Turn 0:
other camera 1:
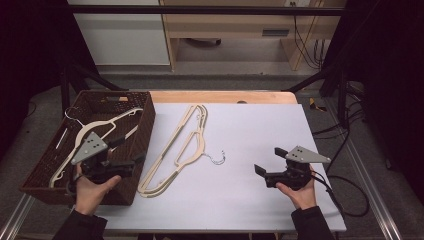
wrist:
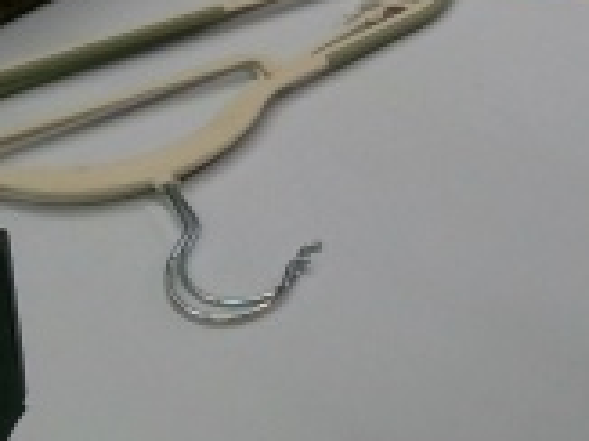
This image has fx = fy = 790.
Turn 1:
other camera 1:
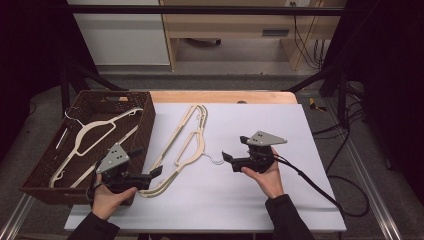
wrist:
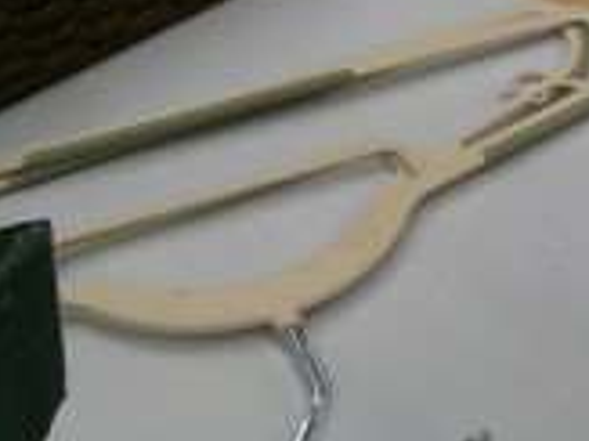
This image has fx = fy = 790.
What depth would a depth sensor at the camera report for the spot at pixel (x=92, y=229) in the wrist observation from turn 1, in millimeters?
300 millimeters
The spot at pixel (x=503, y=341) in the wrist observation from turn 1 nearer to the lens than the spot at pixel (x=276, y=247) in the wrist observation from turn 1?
yes
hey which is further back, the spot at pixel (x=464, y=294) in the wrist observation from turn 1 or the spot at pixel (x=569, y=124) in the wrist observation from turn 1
the spot at pixel (x=569, y=124) in the wrist observation from turn 1
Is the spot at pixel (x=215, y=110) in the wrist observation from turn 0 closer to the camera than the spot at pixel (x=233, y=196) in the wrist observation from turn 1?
no
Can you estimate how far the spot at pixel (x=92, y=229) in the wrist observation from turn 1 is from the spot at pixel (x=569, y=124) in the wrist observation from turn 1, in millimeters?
202 millimeters
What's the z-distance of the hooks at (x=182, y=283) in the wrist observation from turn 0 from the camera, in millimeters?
291 millimeters
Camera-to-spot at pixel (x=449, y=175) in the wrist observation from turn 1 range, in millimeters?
313 millimeters
